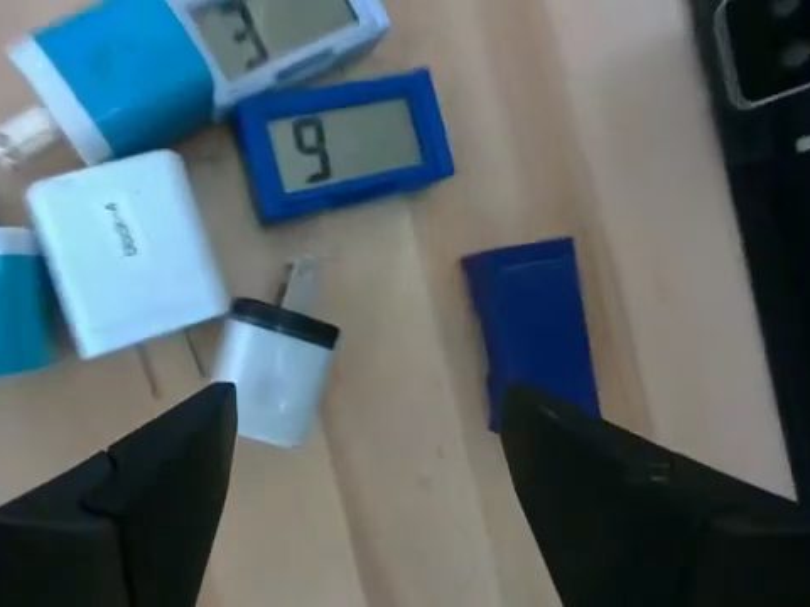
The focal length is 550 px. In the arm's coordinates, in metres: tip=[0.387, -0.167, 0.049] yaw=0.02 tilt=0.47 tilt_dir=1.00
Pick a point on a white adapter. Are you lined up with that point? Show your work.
White adapter: at (124, 253)
Going straight down, the gripper lands at: (328, 387)
Gap right in the image: about -0.050 m
Gap up in the image: about 0.033 m
Image right, in the arm's axes = (cos(yaw), sin(yaw)) = (cos(0.02), sin(0.02)) = (1.000, 0.020)
Image up, in the arm's axes = (-sin(yaw), cos(yaw)) = (-0.020, 1.000)
Move = gap right * image right + gap up * image up = -0.050 * (1.000, 0.020) + 0.033 * (-0.020, 1.000) = (-0.051, 0.032) m
New position = tip + move = (0.387, -0.167) + (-0.051, 0.032) = (0.336, -0.135) m
Distance to move = sqrt((-0.051)^2 + 0.032^2) = 0.060 m
Lined up (within 0.02 m)? 0.060 >= 0.02, so no
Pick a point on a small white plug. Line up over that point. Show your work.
Small white plug: at (275, 365)
Going straight down, the gripper lands at: (328, 387)
Gap right in the image: about -0.014 m
Gap up in the image: about 0.006 m
Image right, in the arm's axes = (cos(yaw), sin(yaw)) = (cos(0.02), sin(0.02)) = (1.000, 0.020)
Image up, in the arm's axes = (-sin(yaw), cos(yaw)) = (-0.020, 1.000)
Move = gap right * image right + gap up * image up = -0.014 * (1.000, 0.020) + 0.006 * (-0.020, 1.000) = (-0.014, 0.006) m
New position = tip + move = (0.387, -0.167) + (-0.014, 0.006) = (0.373, -0.161) m
Distance to move = sqrt((-0.014)^2 + 0.006^2) = 0.015 m
Lined up already (within 0.02 m)? 0.015 < 0.02, so yes
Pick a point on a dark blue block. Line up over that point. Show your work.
Dark blue block: at (539, 321)
Going straight down, the gripper lands at: (328, 387)
Gap right in the image: about 0.076 m
Gap up in the image: about 0.017 m
Image right, in the arm's axes = (cos(yaw), sin(yaw)) = (cos(0.02), sin(0.02)) = (1.000, 0.020)
Image up, in the arm's axes = (-sin(yaw), cos(yaw)) = (-0.020, 1.000)
Move = gap right * image right + gap up * image up = 0.076 * (1.000, 0.020) + 0.017 * (-0.020, 1.000) = (0.076, 0.019) m
New position = tip + move = (0.387, -0.167) + (0.076, 0.019) = (0.463, -0.148) m
Distance to move = sqrt(0.076^2 + 0.019^2) = 0.078 m
Lined up already (within 0.02 m)? 0.078 >= 0.02, so no
